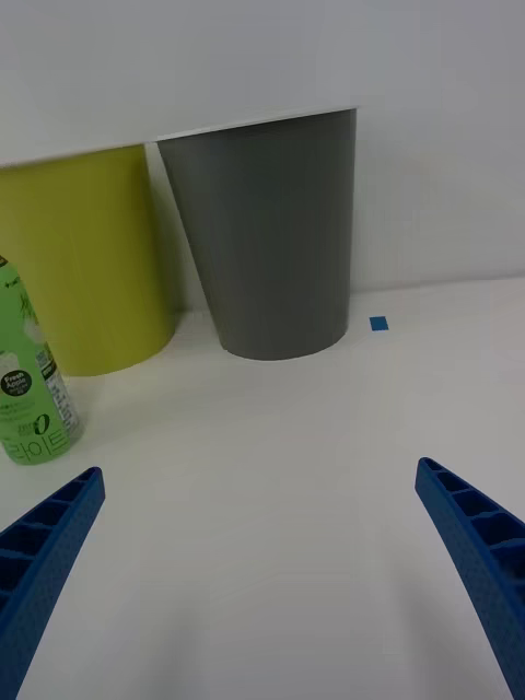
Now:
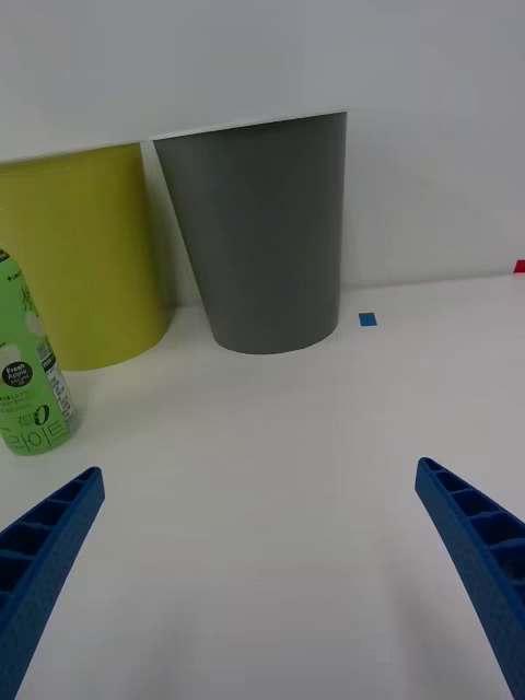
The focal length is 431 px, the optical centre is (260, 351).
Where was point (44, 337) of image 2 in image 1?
[44, 344]
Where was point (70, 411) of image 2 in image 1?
[71, 420]
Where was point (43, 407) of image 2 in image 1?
[43, 416]
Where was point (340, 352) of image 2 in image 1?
[350, 358]
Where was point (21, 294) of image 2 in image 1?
[19, 301]
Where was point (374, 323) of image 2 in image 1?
[385, 327]
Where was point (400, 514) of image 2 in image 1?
[414, 533]
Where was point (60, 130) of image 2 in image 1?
[64, 132]
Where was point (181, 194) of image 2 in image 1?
[184, 195]
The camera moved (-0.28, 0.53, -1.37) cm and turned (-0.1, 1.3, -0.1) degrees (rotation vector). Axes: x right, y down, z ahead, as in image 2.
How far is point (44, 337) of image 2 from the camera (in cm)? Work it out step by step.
In image 1: (44, 344)
Lens distortion: small
Without the rotation = (44, 344) rotated by (0.1, -1.3, 0.1) degrees = (32, 343)
Parallax in x = 32 − 44 = -12 px
Pixels from centre = 32 − 260 = -228 px
Depth = (focal length × move right − pixels from centre × move ahead) ÷ parallax = (431 × (-0.28) − (-228) × (-1.37)) ÷ (-12) = (-120.68 − 312.36) ÷ (-12) = -433.04 ÷ (-12) = 36.1 cm
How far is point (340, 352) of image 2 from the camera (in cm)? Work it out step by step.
In image 1: (350, 358)
Lens distortion: small
Without the rotation = (350, 358) rotated by (0.1, -1.3, 0.1) degrees = (340, 357)
Parallax in y = 357 − 352 = 5 px, too small to triangulate
Depth ≈ 45.9 cm
